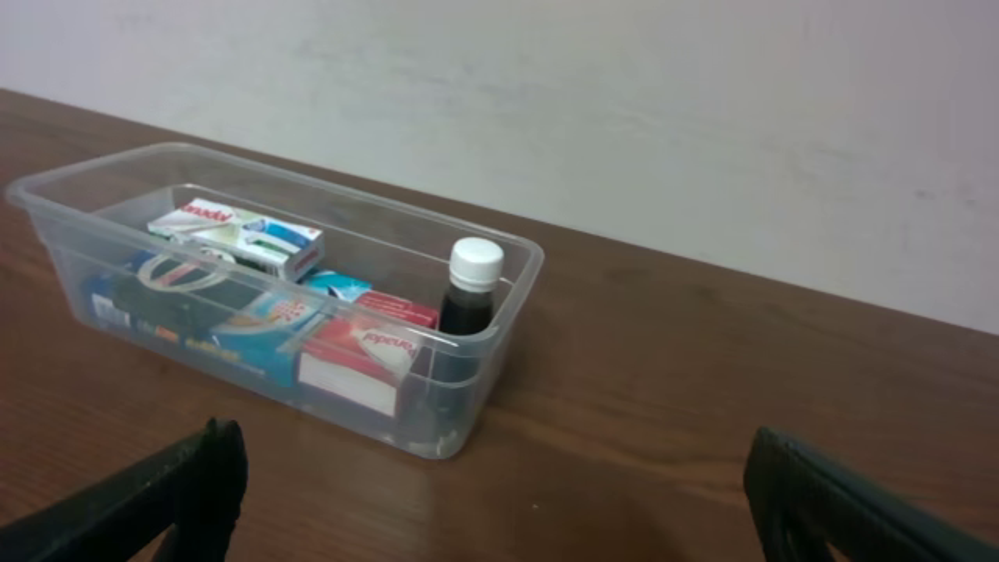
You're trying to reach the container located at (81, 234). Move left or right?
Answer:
Left
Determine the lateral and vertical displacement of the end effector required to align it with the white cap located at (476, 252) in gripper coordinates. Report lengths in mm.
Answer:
Left by 11 mm; down by 33 mm
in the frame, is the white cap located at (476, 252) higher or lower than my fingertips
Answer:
Higher
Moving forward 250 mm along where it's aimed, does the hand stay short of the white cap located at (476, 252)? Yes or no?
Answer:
No
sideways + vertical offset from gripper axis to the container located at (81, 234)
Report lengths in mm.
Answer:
Left by 250 mm; down by 30 mm
